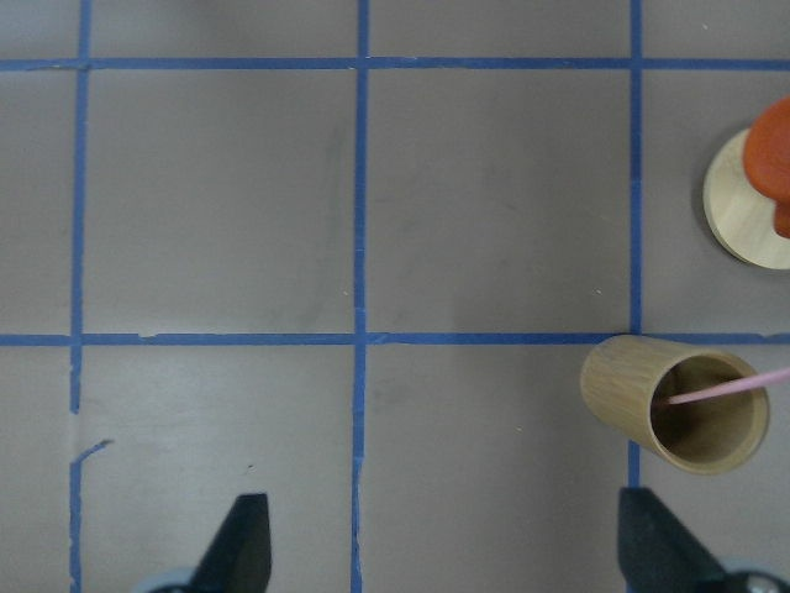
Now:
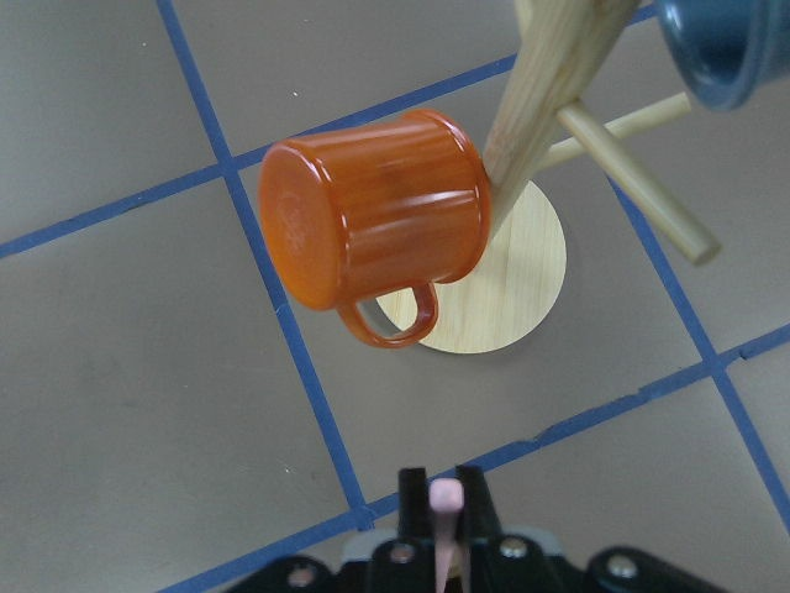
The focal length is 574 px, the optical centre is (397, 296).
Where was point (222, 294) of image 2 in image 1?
[598, 156]
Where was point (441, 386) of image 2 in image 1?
[722, 278]
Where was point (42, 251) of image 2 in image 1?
[484, 73]
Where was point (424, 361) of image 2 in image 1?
[717, 256]
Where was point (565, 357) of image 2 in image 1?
out of view
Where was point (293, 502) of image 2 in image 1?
[596, 313]
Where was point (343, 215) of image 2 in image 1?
out of view
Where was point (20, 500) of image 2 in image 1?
[420, 241]
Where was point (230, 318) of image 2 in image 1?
[598, 174]
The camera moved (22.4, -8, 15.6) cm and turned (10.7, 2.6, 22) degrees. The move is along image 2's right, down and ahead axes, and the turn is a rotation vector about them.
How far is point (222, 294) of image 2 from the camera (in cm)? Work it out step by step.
Match in image 1: (598, 156)
Lens distortion: small
Without the rotation = (598, 156) rotated by (-10.7, -2.6, -22) degrees = (519, 208)
Disparity in x = 519 − 222 = 297 px
Pixels from centre = 519 − 397 = 122 px
Depth = (focal length × move right − pixels from centre × move ahead) ÷ disparity = (574 × 22.4 − 122 × 15.6) ÷ 297 = (12857.6 − 1903.2) ÷ 297 = 10954.4 ÷ 297 = 36.9 cm
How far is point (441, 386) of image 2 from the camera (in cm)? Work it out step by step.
Match in image 1: (722, 278)
Lens distortion: small
Without the rotation = (722, 278) rotated by (-10.7, -2.6, -22) degrees = (677, 270)
Disparity in x = 677 − 441 = 236 px
Pixels from centre = 677 − 397 = 280 px
Depth = (focal length × move right − pixels from centre × move ahead) ÷ disparity = (574 × 22.4 − 280 × 15.6) ÷ 236 = (12857.6 − 4368) ÷ 236 = 8489.6 ÷ 236 = 36.0 cm
